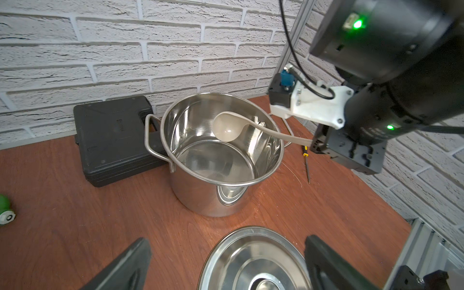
To be level with the pot located at (196, 193), the gripper must still advance 18.7 centimeters.
The TCP must translate sideways to align with the pot located at (196, 193), by 6.3 centimeters to the left.
